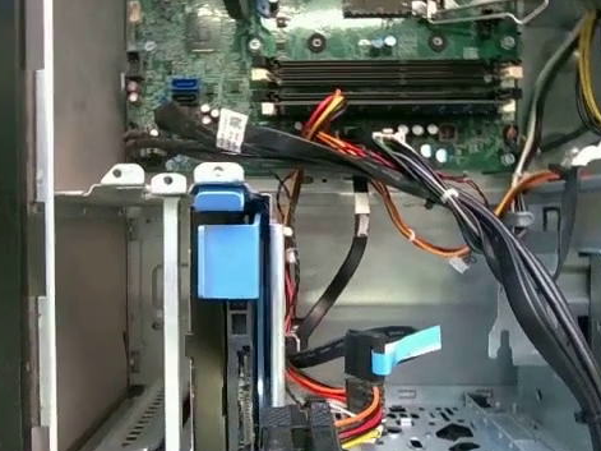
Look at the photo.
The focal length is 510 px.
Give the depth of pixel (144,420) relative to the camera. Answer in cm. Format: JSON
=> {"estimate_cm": 25.2}
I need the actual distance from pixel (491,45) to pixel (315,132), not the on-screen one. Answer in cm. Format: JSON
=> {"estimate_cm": 14.4}
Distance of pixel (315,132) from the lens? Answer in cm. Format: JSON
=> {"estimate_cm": 25.7}
